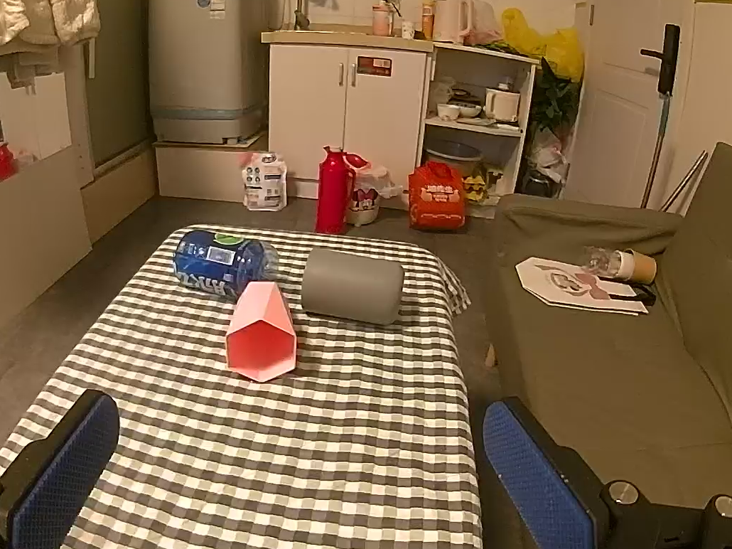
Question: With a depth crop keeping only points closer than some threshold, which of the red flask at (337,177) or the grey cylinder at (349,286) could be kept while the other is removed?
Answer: the grey cylinder

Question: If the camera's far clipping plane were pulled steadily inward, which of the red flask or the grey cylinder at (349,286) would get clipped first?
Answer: the red flask

